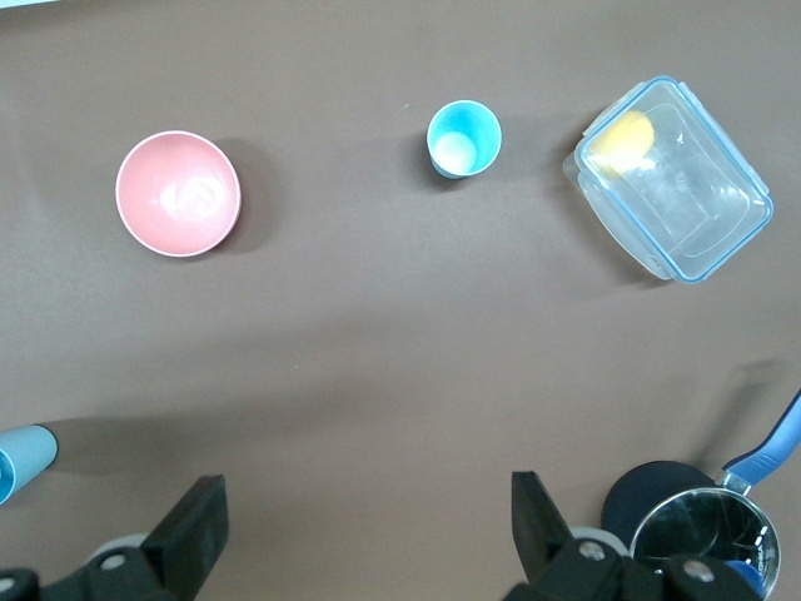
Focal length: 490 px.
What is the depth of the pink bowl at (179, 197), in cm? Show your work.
Real size ≈ 13.6 cm
Opposite edges: (178, 132), (178, 256)
Apparent size = 256 - 132 = 124 px
Distance = focal length × real size / apparent size = 490 × 13.6 / 124 = 53.7 cm
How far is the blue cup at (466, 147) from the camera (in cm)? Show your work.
Real size ≈ 8.5 cm
Opposite edges: (455, 101), (473, 174)
Apparent size = √((473 - 455)² + (174 - 101)²) = 75 px
Distance = focal length × real size / apparent size = 490 × 8.5 / 75 = 55.5 cm
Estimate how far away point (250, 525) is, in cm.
61.1
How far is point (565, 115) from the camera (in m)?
0.570
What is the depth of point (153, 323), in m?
0.585
